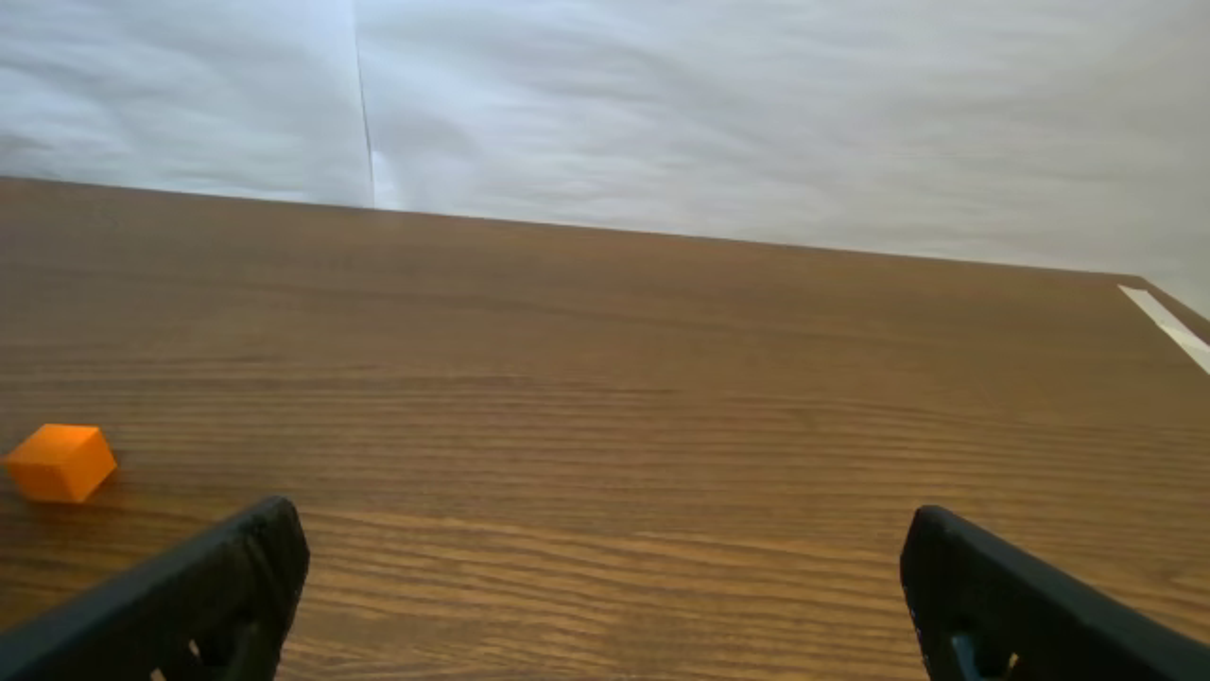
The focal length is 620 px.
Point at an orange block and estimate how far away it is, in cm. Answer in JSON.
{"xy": [61, 464], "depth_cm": 28.7}
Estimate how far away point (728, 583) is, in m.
0.294
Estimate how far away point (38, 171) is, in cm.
62.3
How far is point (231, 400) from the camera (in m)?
0.374
